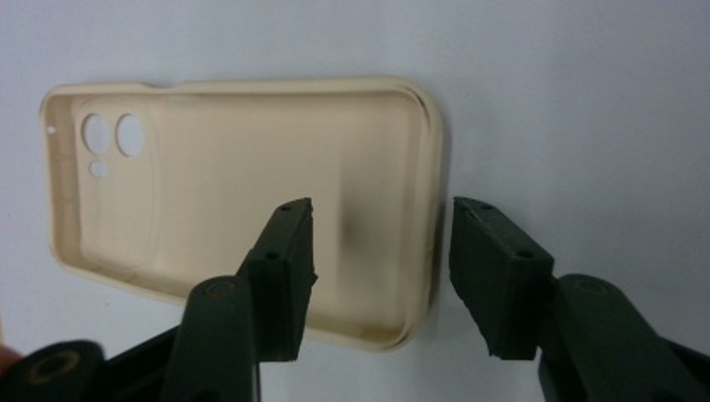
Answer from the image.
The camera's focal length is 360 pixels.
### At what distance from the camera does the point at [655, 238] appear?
8.9 centimeters

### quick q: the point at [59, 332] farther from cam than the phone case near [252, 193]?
Yes

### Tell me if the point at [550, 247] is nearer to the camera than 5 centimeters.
No

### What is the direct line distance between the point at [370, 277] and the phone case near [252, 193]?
5.2 centimeters

